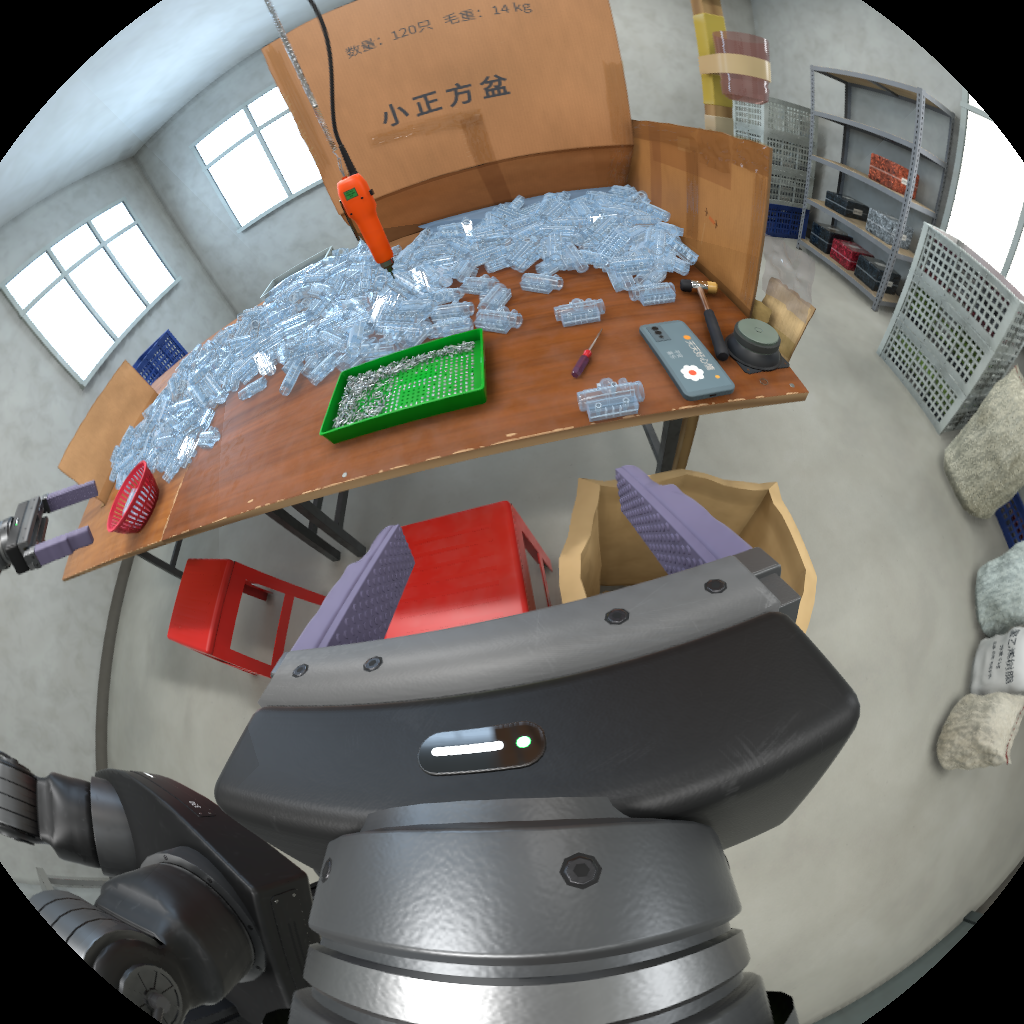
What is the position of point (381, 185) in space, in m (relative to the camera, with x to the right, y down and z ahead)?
(-0.310, -0.777, 0.610)

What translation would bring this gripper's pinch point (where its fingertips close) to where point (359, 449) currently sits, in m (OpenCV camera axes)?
(-0.217, -0.092, 0.314)

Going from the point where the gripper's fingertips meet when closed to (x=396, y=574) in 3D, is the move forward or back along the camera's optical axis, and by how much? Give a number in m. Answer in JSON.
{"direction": "back", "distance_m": 0.021}

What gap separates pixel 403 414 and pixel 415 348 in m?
0.148

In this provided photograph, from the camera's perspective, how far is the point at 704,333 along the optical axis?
475 mm

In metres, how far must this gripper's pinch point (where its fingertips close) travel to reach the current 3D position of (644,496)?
0.071

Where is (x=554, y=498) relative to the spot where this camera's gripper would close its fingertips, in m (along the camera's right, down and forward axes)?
(0.144, -0.049, 1.070)

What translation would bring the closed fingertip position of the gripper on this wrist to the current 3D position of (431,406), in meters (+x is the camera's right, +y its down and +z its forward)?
(-0.107, -0.144, 0.292)

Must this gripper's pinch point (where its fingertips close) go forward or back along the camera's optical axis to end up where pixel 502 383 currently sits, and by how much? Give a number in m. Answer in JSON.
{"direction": "forward", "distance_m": 0.313}

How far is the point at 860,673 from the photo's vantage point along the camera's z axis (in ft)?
2.339

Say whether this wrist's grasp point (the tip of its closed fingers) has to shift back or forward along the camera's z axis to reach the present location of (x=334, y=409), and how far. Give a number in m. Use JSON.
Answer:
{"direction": "forward", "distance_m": 0.351}

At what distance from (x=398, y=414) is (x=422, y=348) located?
14.9 cm

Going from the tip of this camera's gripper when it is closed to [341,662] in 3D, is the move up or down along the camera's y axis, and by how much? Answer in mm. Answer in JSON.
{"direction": "down", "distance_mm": 30}

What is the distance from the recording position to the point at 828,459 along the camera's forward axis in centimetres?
107.3

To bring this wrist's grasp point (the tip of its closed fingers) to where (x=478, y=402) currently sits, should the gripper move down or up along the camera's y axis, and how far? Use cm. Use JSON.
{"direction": "up", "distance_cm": 14.9}

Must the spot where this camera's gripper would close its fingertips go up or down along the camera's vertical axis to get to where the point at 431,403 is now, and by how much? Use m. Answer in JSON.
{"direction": "up", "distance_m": 0.146}

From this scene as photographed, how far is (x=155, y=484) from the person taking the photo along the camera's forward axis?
0.629 m

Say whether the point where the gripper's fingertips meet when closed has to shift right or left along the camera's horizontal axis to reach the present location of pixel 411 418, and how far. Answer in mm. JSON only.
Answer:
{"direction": "left", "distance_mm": 139}

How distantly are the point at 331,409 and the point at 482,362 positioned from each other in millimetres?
253

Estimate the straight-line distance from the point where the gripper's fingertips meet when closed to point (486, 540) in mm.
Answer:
535
